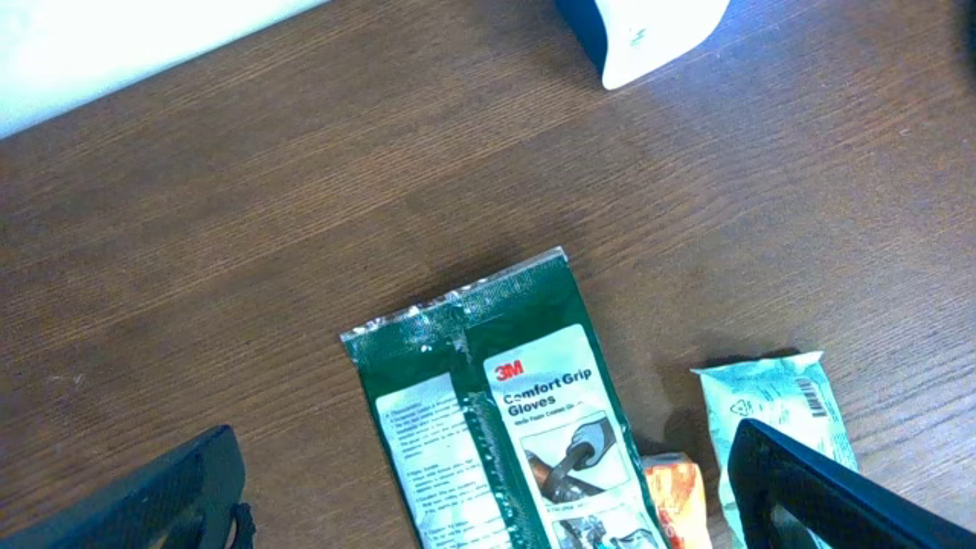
What's the z-distance of the pack seen at (504,427) from the camera (centimeters)?
27.3 centimetres
What side-to-side motion aligns the claw with the pack seen at (504,427) (centimeters)?
0.9 centimetres right
